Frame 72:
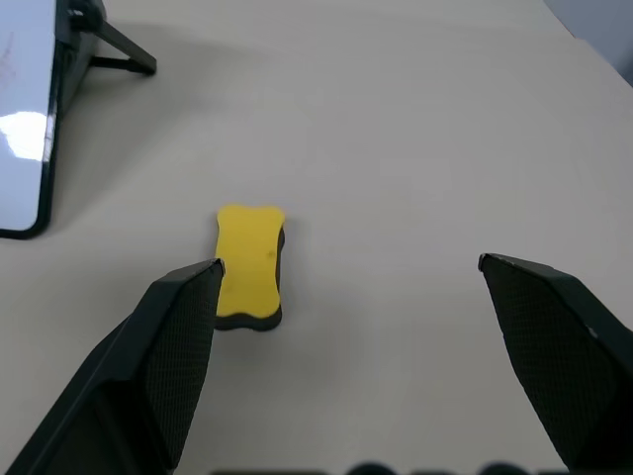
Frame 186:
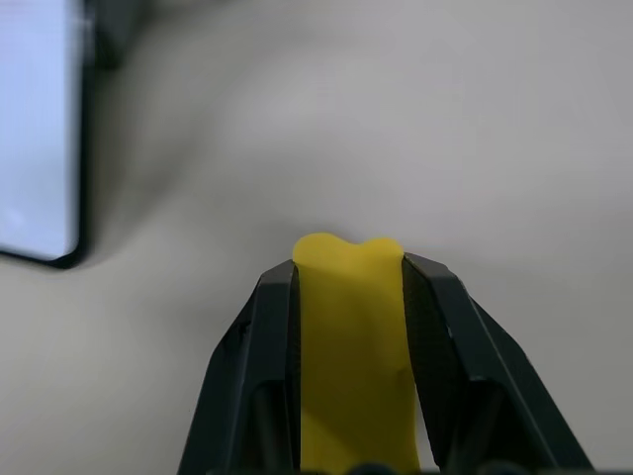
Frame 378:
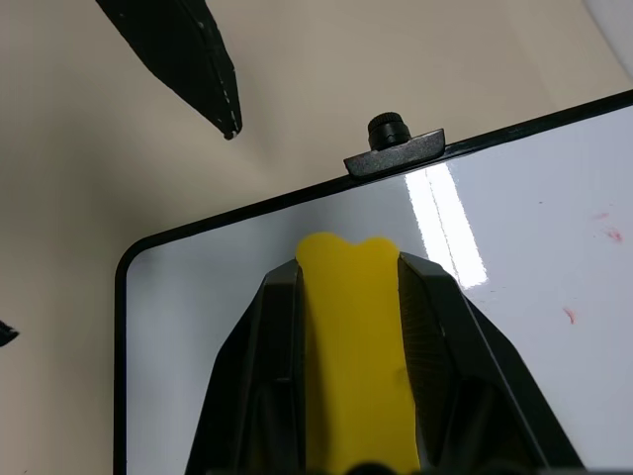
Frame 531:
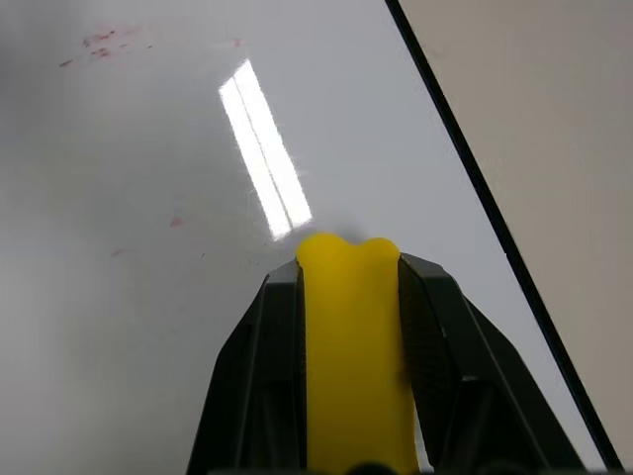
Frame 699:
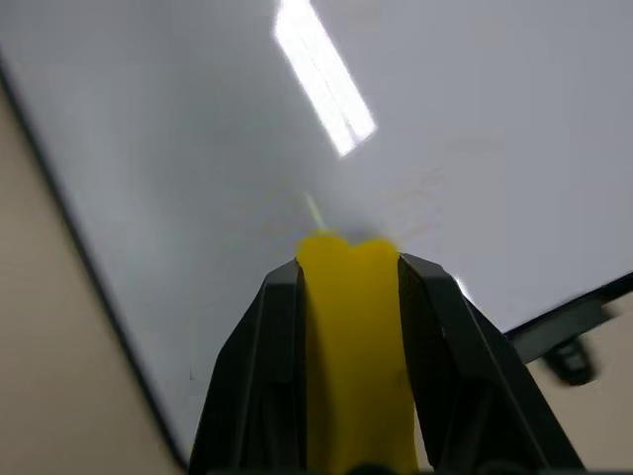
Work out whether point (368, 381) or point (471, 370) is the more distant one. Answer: Point (368, 381), it's more distant.
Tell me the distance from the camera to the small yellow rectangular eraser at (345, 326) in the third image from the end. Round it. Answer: Its depth is about 4 in.
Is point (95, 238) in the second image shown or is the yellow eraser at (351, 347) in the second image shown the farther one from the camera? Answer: Point (95, 238) in the second image shown is the more distant one.
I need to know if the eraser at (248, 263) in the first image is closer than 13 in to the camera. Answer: yes
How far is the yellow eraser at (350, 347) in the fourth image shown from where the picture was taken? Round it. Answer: Around 3 in.
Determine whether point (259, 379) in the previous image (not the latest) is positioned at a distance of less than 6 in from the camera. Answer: yes
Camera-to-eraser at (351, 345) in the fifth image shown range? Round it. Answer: 3 in.
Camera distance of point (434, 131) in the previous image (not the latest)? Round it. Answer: 5 in or so.
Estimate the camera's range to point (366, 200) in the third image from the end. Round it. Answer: Around 5 in.
